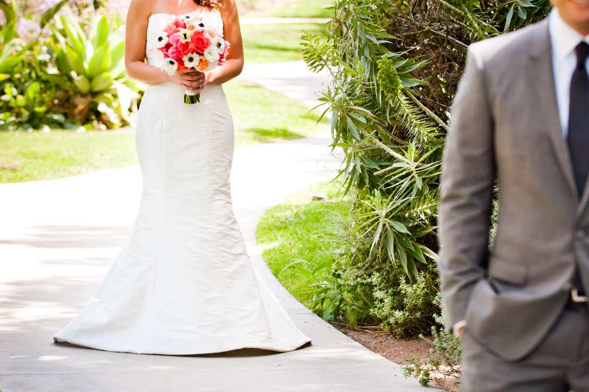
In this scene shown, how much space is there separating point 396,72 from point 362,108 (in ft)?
1.17

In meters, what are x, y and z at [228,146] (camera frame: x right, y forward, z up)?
(-0.38, 6.83, 0.29)

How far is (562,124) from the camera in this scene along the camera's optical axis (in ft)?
9.51

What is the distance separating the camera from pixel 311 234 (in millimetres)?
9662

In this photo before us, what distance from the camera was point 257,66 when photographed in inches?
867

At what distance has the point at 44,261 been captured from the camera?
886 centimetres

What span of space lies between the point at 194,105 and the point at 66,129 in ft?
28.5

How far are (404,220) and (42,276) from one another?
9.61 feet

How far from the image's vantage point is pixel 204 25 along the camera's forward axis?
6.72m

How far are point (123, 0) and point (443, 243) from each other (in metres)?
14.8

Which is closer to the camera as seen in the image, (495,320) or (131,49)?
(495,320)

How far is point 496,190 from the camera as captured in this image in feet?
20.1

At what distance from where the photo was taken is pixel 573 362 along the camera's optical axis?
2913mm

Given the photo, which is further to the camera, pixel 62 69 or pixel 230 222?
pixel 62 69

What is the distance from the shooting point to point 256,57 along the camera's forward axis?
2284 centimetres

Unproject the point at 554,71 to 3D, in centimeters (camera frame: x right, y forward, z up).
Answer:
(67, 294, 32)

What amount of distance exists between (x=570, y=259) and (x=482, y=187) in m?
0.29

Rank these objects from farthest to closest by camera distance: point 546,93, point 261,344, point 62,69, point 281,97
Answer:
point 281,97, point 62,69, point 261,344, point 546,93

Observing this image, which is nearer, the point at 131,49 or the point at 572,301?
the point at 572,301

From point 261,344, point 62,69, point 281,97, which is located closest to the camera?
point 261,344

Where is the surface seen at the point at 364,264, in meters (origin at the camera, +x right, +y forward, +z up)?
(0.44, 7.24, -0.43)

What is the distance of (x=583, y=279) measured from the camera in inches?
112

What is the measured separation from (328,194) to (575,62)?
8.18 metres
